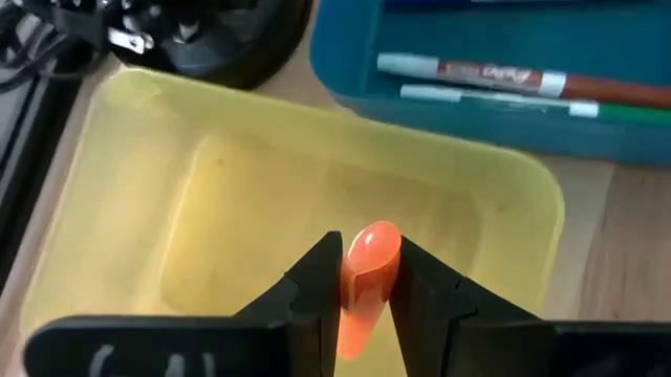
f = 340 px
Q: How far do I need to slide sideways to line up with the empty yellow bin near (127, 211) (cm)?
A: I'd say 12.4 cm to the left.
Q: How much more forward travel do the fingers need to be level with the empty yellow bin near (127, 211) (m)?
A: The empty yellow bin near (127, 211) is 0.070 m ahead.
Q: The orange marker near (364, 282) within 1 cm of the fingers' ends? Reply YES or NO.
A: NO
